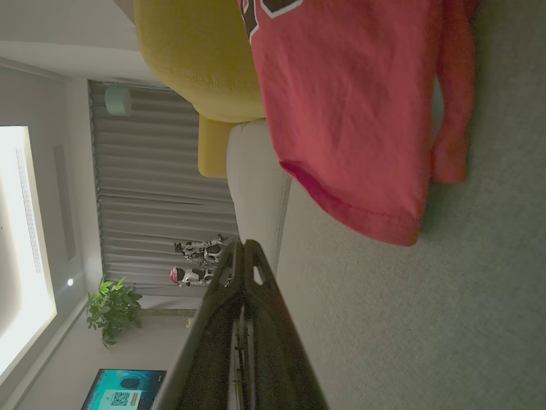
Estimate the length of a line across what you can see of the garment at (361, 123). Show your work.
True size ~ 13.3 cm
Edges: (268, 123), (467, 123)
Apparent size = 467 - 268 = 199 px
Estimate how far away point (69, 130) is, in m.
3.429
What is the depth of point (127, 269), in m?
4.193
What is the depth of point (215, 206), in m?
4.070
